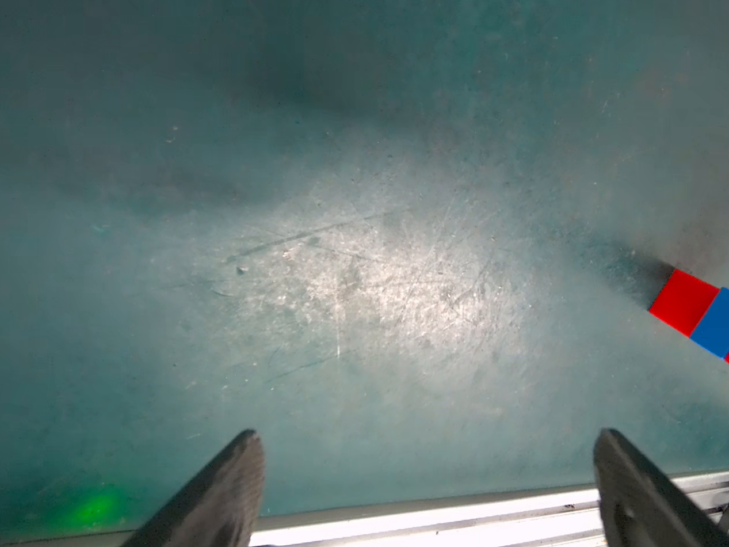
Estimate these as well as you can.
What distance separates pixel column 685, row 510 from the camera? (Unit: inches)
About 3 in from the camera.
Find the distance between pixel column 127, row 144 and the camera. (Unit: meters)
Around 0.15 m.
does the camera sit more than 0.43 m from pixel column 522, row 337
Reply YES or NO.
NO
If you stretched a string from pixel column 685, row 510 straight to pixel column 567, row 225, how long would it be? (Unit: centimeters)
The distance is about 15 cm.
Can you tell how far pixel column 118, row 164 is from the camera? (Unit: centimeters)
About 15 cm.
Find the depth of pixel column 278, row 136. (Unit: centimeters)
15 cm.
